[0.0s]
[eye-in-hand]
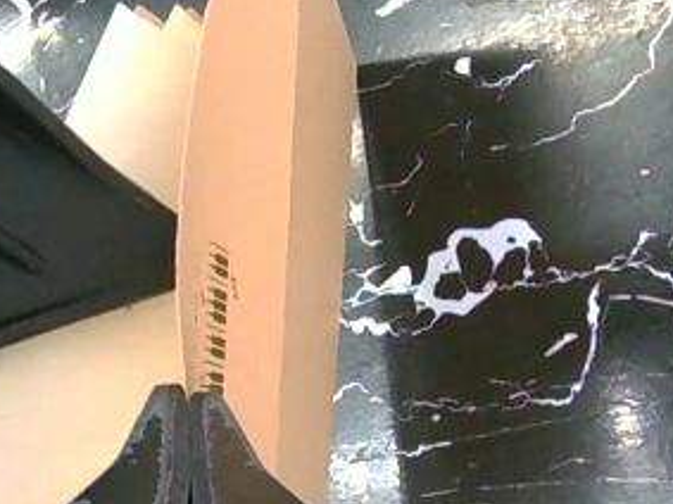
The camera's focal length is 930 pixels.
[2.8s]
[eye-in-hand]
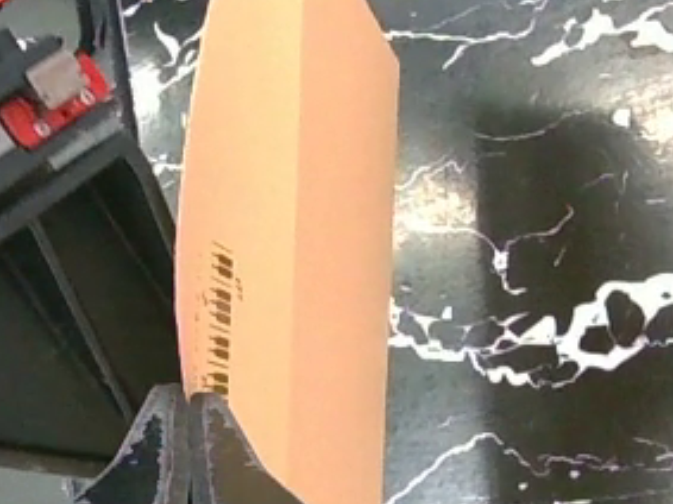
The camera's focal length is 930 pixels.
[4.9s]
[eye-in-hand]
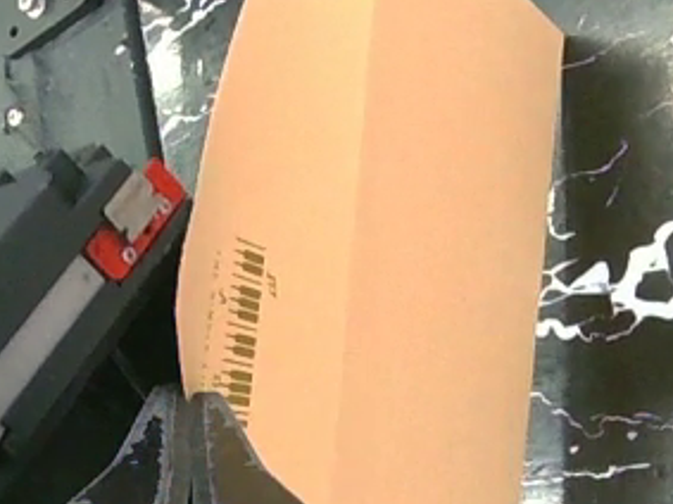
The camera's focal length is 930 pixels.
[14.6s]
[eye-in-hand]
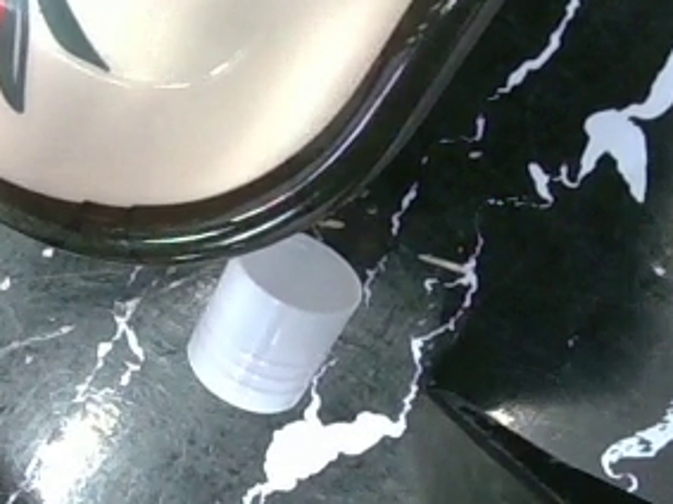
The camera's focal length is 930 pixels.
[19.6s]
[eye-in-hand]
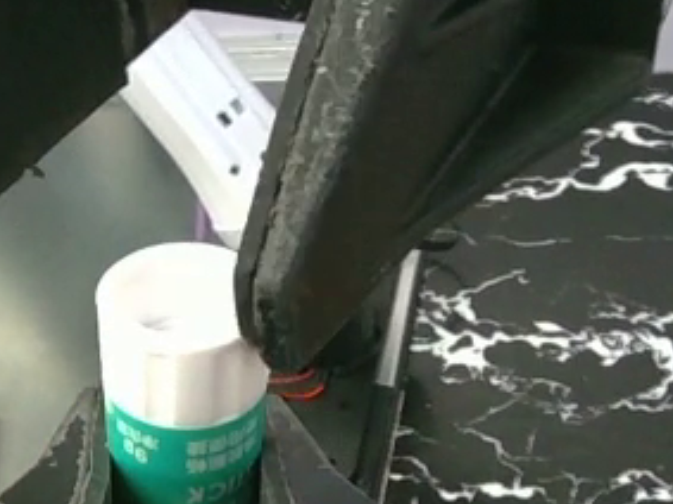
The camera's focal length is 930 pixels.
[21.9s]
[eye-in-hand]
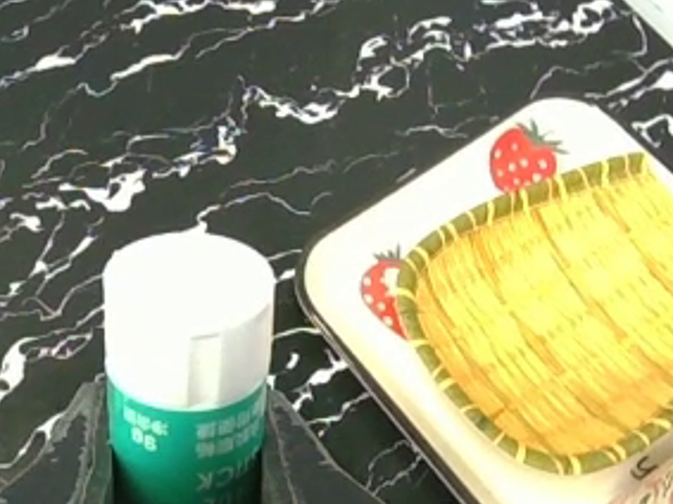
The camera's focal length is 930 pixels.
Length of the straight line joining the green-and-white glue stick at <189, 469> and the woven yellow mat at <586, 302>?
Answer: 20.2 in
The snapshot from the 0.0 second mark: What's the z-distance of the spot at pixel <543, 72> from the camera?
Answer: 11.5 in
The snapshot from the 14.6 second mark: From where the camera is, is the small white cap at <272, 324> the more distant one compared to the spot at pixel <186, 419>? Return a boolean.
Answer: False
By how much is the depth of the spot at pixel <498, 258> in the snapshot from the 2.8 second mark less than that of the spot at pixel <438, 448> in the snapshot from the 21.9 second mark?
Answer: 8.6 in
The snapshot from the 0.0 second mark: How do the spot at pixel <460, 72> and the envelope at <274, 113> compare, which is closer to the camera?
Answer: The envelope at <274, 113>
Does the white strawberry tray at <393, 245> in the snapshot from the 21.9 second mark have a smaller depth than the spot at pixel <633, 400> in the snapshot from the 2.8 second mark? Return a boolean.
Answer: False
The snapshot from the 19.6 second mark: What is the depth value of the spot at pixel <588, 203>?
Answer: 26.3 in
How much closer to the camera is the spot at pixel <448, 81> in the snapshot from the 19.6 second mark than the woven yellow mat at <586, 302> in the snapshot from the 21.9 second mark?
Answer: 18.9 in
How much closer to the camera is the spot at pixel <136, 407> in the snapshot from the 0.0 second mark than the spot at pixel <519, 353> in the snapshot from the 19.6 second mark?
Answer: 17.2 in
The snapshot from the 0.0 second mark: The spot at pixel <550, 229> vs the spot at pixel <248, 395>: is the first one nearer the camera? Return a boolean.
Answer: False
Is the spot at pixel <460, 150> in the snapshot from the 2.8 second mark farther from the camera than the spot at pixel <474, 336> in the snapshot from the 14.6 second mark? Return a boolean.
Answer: True
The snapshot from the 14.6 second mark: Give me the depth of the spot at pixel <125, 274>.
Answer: 6.0 in
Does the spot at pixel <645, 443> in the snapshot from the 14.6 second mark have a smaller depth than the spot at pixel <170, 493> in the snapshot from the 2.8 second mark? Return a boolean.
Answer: False
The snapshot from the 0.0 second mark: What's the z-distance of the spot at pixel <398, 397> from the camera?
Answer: 12.2 in
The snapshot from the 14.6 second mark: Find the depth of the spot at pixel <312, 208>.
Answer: 4.9 in
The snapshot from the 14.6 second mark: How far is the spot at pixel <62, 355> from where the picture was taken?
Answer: 6.4 in
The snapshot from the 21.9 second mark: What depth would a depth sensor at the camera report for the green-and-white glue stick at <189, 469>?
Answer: 4.3 in
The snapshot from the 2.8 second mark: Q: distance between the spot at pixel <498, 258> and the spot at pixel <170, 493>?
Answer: 9.2 in
